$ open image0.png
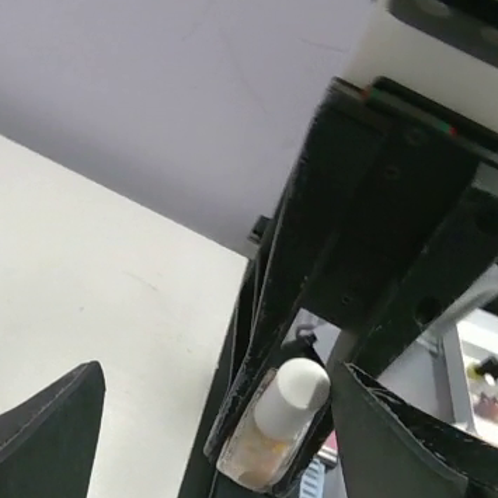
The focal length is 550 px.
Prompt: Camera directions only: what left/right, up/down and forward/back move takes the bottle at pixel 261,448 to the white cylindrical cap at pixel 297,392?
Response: right 10 mm, up 21 mm, back 16 mm

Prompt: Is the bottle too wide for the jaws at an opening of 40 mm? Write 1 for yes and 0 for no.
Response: 0

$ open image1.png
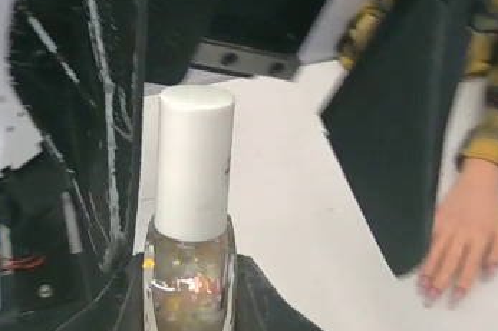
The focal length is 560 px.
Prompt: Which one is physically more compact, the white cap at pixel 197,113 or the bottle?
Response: the white cap

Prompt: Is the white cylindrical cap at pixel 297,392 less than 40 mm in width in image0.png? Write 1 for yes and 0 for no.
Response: 1

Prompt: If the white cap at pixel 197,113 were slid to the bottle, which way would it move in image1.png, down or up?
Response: down

